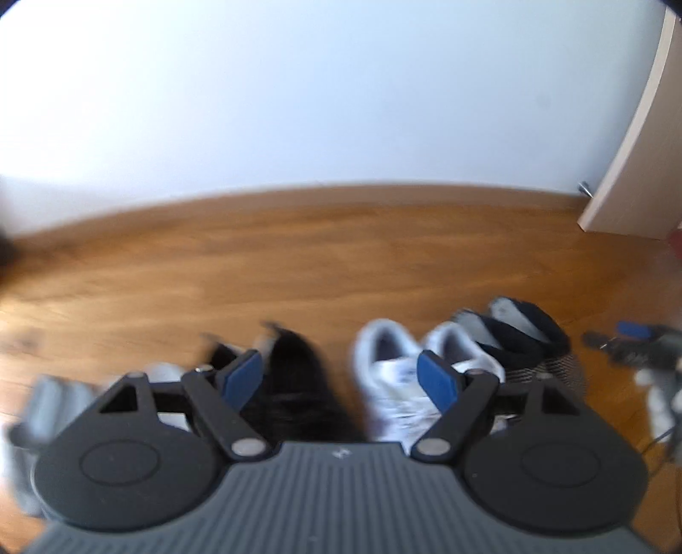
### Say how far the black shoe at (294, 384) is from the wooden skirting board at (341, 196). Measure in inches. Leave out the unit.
16

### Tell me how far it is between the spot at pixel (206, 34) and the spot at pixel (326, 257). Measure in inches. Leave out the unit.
17

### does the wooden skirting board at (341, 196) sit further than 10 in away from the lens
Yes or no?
Yes

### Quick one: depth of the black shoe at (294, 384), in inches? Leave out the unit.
15

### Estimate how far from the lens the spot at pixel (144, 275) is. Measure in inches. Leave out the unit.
18

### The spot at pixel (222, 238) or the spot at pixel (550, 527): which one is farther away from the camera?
spot at pixel (222, 238)

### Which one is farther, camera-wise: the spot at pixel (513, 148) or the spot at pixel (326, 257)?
spot at pixel (513, 148)

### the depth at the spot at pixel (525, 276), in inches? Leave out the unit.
22

